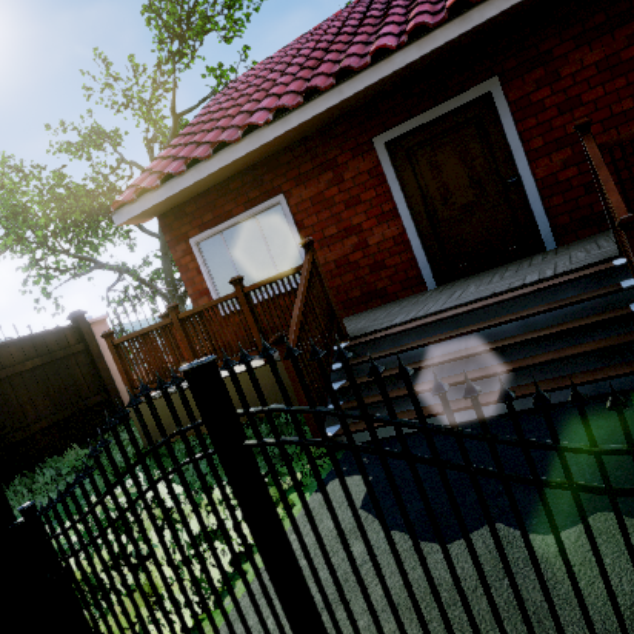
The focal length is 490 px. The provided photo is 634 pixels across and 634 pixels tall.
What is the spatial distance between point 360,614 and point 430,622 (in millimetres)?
379

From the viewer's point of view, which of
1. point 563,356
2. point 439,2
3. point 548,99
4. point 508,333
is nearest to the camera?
point 563,356

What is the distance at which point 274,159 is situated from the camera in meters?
7.44

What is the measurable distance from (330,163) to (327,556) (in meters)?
6.17

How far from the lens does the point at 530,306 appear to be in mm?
4261

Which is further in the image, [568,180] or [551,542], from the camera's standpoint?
[568,180]

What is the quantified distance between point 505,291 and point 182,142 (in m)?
6.66

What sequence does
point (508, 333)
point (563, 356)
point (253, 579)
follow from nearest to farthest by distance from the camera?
point (253, 579) < point (563, 356) < point (508, 333)

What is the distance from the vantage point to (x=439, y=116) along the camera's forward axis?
246 inches

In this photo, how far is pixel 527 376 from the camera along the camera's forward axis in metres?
3.84

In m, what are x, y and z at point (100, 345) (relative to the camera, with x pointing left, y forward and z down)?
(4.25, 10.11, 0.54)

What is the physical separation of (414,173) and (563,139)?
189cm

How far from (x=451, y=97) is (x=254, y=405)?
462cm

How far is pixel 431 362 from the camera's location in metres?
4.41

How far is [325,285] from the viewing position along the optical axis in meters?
5.37

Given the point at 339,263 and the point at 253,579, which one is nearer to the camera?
the point at 253,579

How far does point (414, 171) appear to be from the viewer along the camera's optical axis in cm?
661

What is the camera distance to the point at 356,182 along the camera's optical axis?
274 inches

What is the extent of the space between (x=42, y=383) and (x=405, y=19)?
27.1 feet

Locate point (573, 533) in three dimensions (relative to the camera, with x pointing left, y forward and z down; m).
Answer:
(-1.23, 2.30, 1.03)

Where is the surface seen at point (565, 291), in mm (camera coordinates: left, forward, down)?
(-2147, 4100, -226)

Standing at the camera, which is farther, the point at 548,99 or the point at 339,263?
the point at 339,263

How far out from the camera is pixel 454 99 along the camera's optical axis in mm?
6072
